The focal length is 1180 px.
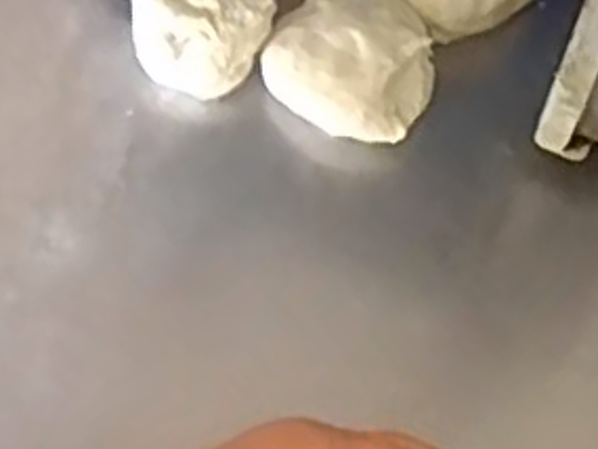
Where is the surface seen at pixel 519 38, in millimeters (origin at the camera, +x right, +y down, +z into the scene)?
(108, -91, 574)

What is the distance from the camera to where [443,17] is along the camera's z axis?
0.548 meters

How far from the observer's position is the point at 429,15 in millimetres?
550

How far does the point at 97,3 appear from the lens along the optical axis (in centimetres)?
58.0

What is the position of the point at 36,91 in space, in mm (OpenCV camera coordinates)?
(-123, -63, 567)

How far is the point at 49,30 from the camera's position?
0.577 metres

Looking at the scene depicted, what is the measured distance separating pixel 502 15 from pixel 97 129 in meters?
0.198

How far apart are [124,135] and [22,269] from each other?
0.080 metres

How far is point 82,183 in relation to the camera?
1.801 feet

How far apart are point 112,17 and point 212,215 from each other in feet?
0.379

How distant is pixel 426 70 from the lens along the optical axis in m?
0.541

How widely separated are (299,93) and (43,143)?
123mm

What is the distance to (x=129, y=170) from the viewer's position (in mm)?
551

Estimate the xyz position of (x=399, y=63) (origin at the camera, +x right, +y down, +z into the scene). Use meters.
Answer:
(0.045, -0.071, 0.526)

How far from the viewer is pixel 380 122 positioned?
53.0 centimetres

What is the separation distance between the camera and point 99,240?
21.11 inches

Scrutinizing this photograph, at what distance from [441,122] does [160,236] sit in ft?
0.475
